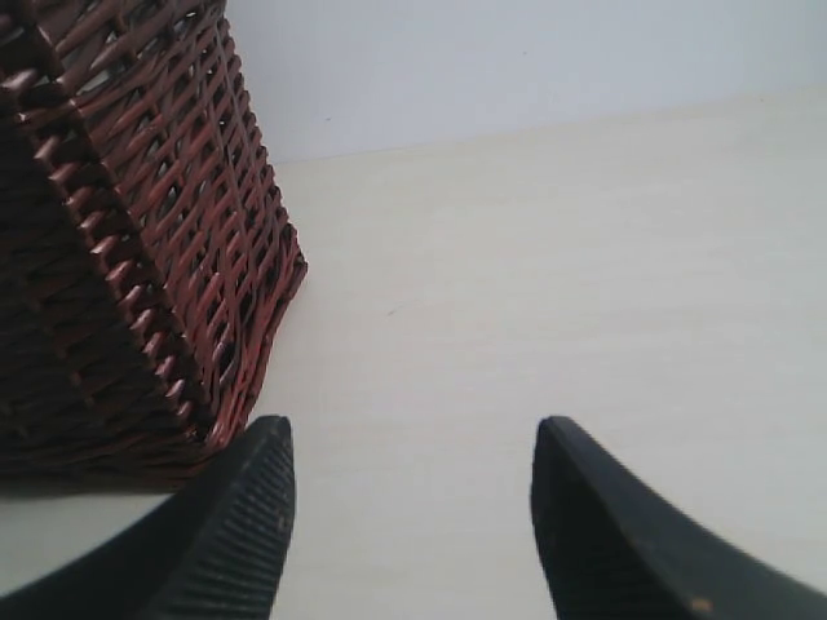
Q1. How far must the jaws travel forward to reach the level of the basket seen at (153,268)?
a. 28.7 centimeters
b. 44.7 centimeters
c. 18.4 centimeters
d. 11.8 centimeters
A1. c. 18.4 centimeters

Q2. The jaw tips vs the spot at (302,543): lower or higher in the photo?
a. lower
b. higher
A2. b. higher

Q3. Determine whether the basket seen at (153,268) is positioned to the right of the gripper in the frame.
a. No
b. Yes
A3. a. No

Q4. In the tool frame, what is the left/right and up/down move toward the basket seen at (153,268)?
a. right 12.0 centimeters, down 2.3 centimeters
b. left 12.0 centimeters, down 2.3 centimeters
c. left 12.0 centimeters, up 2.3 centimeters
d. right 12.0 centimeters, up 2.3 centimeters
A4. b. left 12.0 centimeters, down 2.3 centimeters

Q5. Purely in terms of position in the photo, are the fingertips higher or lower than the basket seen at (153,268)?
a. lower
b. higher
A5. a. lower

